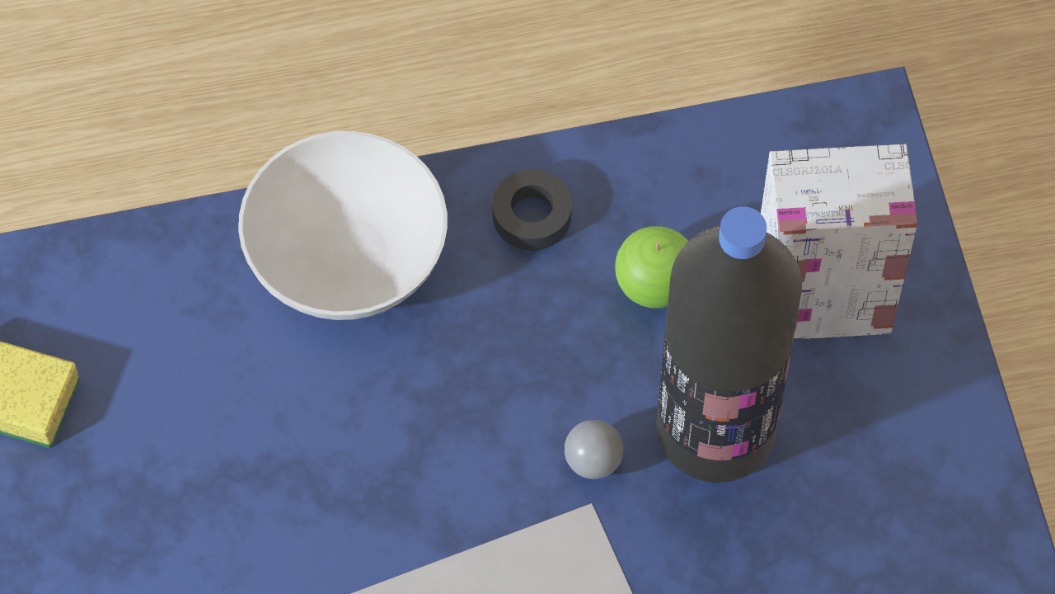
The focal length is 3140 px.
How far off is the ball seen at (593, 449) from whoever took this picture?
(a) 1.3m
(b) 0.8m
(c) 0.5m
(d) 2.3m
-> d
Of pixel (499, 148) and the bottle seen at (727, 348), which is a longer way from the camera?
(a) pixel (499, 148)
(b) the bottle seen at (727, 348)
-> a
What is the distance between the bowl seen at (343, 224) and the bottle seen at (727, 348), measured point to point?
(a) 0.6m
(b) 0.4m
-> b
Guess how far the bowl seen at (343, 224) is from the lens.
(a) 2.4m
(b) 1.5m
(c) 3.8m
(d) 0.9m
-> a
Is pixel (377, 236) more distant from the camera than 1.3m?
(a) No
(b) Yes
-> b
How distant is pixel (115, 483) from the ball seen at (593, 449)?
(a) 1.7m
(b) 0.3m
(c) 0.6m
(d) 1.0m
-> b
